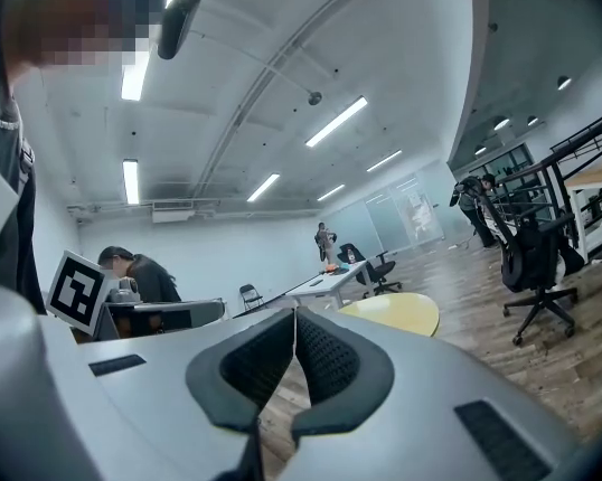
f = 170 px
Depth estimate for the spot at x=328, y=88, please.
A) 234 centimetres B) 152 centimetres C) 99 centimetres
A)
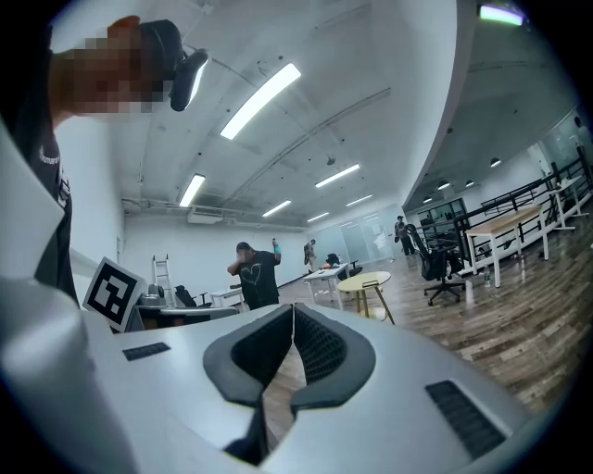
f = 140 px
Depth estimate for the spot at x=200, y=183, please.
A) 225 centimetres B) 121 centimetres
A)
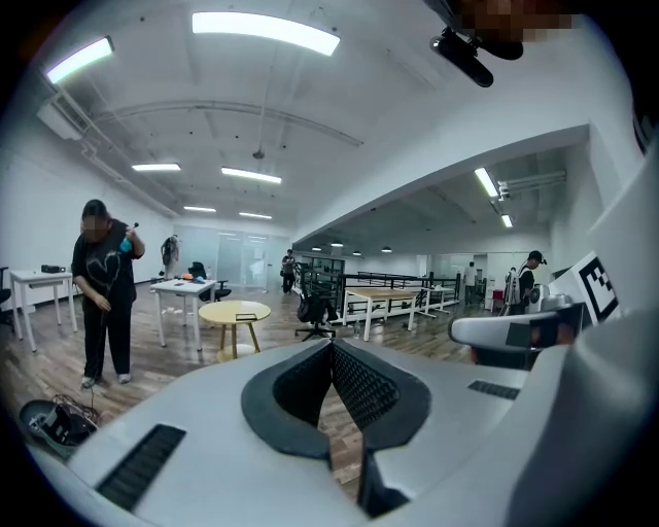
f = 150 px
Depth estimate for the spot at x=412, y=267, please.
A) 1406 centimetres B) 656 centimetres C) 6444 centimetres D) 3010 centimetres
B)
